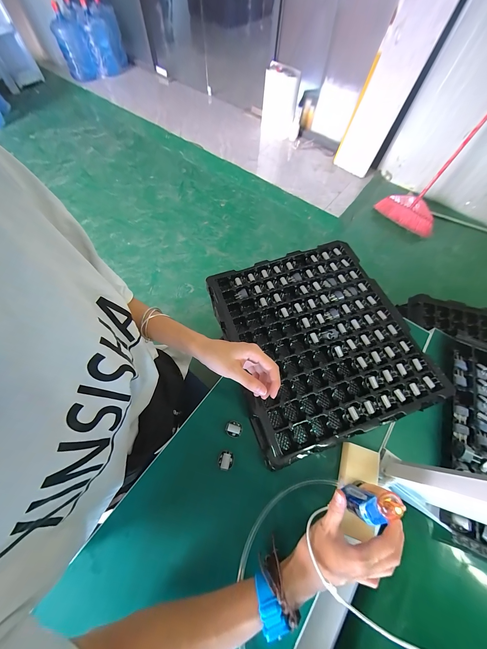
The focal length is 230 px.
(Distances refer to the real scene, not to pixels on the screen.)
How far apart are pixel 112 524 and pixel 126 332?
290 mm

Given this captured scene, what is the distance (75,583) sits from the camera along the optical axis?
306mm

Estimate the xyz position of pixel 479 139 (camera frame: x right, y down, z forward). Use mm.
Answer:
(1407, -1105, 1349)

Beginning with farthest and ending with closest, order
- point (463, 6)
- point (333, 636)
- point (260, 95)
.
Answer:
point (260, 95) → point (463, 6) → point (333, 636)

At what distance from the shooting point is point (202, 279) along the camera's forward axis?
1.490 meters

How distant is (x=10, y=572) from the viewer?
0.189 m

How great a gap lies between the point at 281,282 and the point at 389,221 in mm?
1808

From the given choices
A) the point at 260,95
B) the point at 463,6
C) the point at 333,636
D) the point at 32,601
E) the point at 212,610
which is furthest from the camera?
the point at 260,95

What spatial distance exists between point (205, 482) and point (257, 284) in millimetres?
392

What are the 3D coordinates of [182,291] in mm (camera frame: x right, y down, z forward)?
(-388, -208, 1434)

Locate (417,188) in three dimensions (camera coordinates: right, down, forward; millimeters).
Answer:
(1543, -1207, 2003)

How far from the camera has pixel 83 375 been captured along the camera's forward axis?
0.229m

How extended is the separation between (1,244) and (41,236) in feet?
0.114

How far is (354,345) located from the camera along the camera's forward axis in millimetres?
451

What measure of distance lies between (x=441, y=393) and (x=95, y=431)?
534 mm

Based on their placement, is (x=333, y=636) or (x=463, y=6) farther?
(x=463, y=6)

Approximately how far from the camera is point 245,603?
269 millimetres

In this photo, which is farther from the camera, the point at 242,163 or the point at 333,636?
the point at 242,163

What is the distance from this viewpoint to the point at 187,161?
6.889ft

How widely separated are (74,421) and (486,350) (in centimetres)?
69.0

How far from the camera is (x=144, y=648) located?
0.237 m

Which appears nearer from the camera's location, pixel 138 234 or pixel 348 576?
pixel 348 576

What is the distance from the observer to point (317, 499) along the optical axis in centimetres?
35.2
